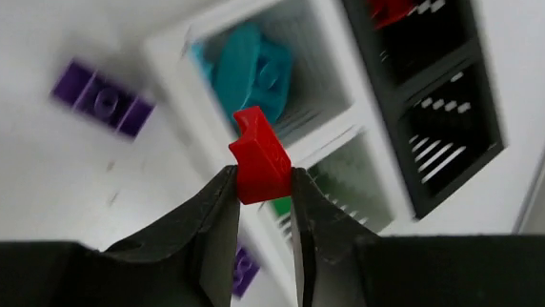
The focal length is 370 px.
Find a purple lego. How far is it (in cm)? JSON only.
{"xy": [83, 90], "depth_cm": 24.2}
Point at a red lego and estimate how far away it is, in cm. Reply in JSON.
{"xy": [263, 161], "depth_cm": 13.4}
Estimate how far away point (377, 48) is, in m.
0.23
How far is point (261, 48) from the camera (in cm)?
23.9
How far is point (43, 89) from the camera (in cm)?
26.5
